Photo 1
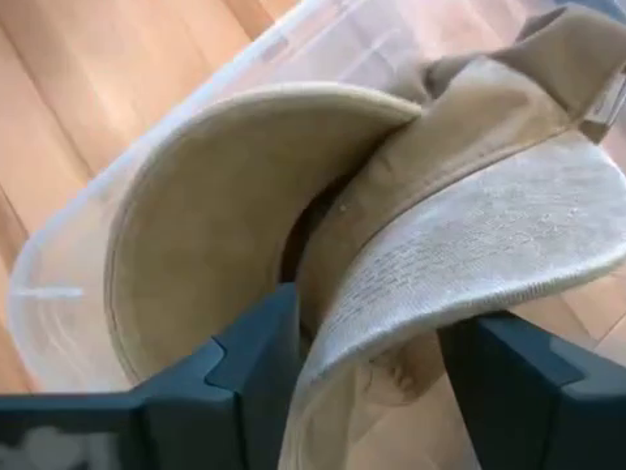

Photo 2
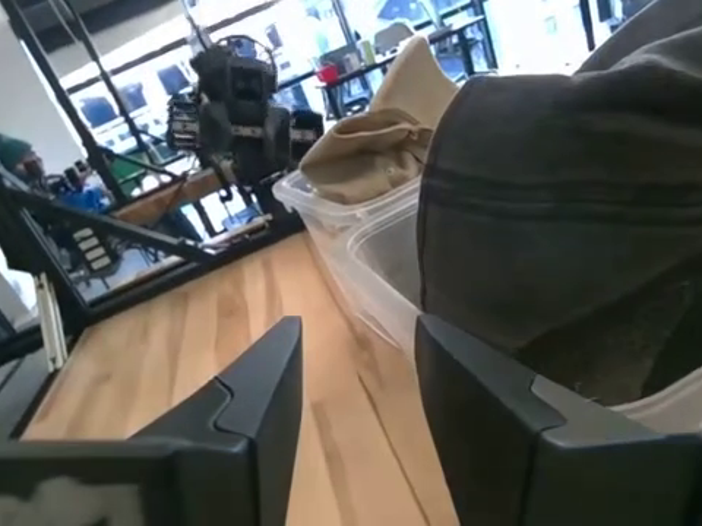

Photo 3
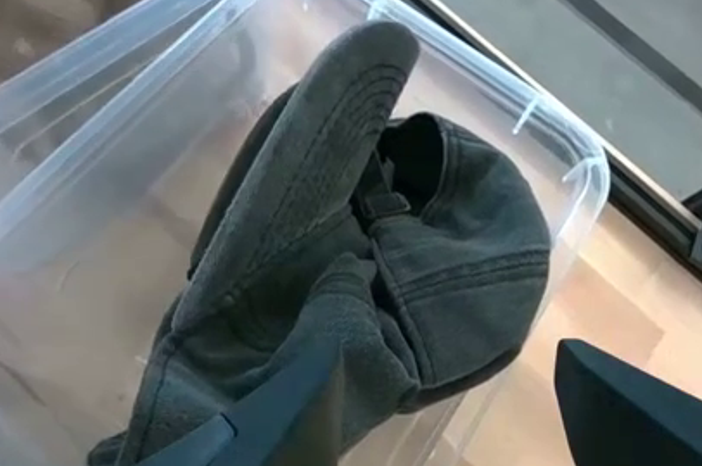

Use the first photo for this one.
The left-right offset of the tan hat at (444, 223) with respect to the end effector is 17 millimeters right.
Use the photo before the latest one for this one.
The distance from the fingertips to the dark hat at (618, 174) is 95 millimeters.
